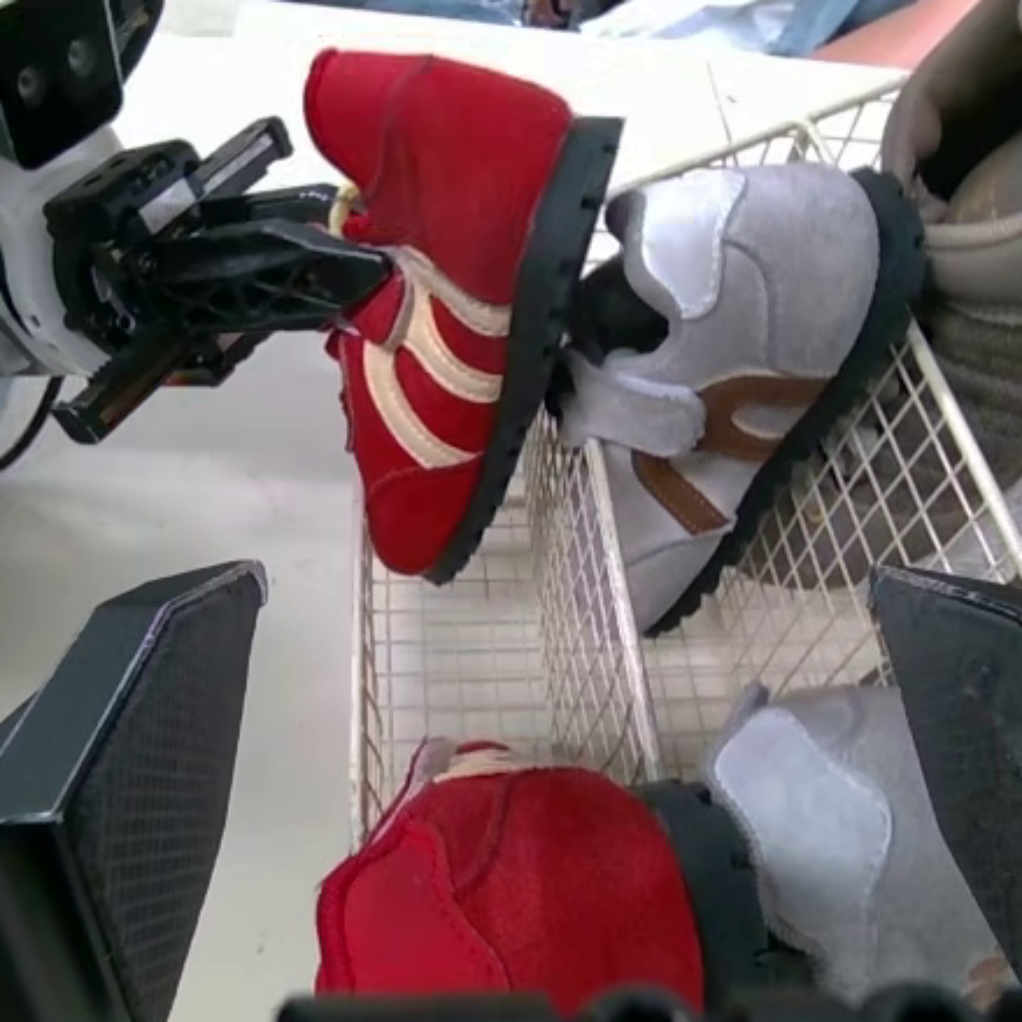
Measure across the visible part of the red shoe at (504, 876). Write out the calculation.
Real size ≈ 5.4 cm
Edge pixels: (345, 863), (686, 892)
Size in the image = √((686 - 345)² + (892 - 863)²) = 342 px
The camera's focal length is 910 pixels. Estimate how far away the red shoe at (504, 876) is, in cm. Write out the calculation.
Depth = focal length · real size / size in the image = 910 · 5.4 / 342 = 14.4 cm
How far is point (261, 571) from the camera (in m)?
0.110
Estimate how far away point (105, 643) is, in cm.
7.3
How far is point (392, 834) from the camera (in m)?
0.148
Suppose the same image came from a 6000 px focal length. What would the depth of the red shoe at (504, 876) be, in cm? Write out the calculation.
Depth = focal length · real size / size in the image = 6000 · 5.4 / 342 = 94.7 cm
